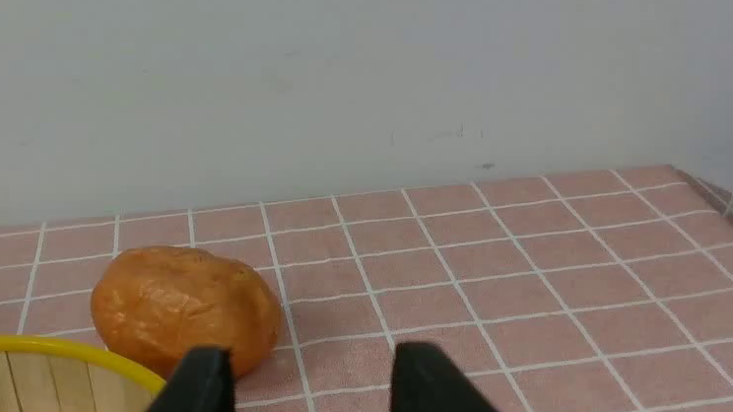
Would you say the point at (670, 202) is behind the point at (277, 342), depth-wise, from the camera's view? Answer yes or no. Yes
Compare the point at (107, 311) with the point at (729, 191): which one is closer to the camera? The point at (107, 311)
Estimate the real-world distance between the point at (107, 311) and the point at (729, 191). Roughly 45.8 centimetres
What distance separates the point at (662, 299) from the camera? Roughly 48.5 centimetres
Camera distance of the point at (294, 84)? Roughly 56.4 centimetres
